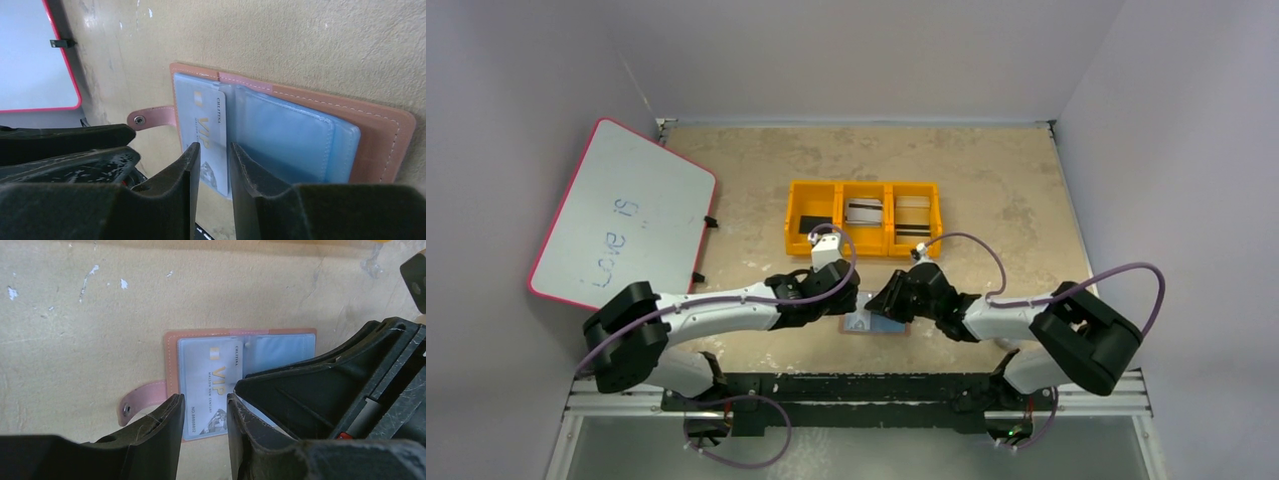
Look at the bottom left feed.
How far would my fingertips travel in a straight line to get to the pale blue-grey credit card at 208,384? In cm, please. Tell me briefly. Roughly 5.6 cm.
